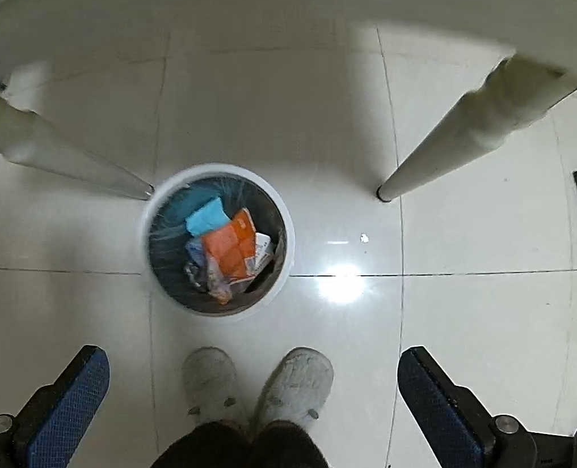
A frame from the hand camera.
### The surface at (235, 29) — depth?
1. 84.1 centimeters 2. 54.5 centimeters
1

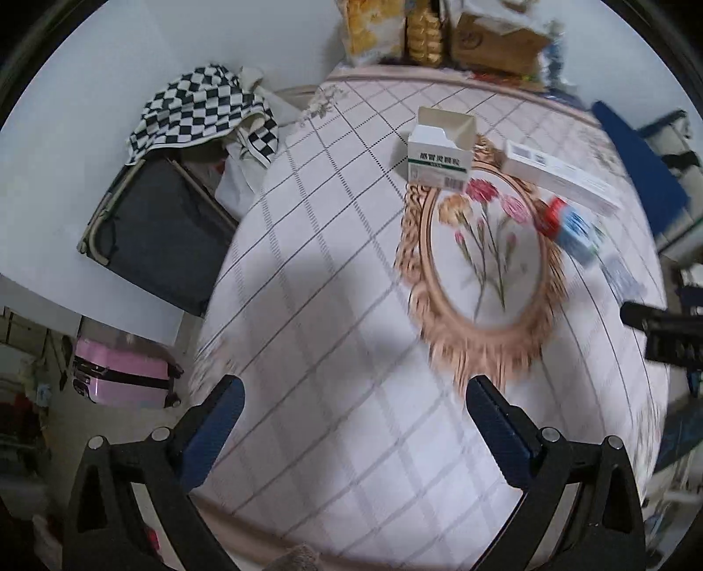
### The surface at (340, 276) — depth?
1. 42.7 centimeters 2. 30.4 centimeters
2

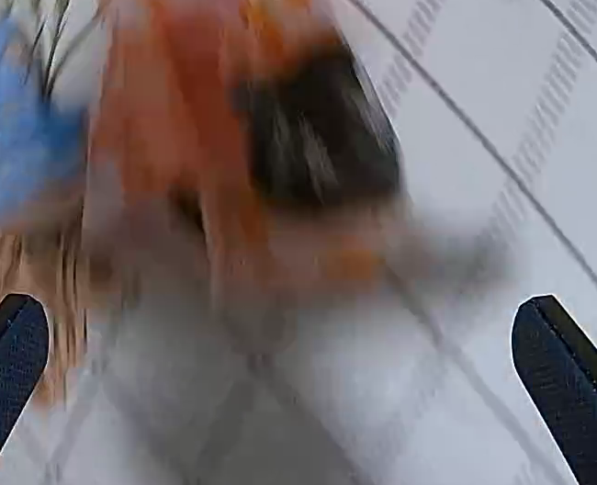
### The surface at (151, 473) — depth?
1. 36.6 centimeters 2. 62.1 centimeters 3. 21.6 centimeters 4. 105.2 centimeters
3

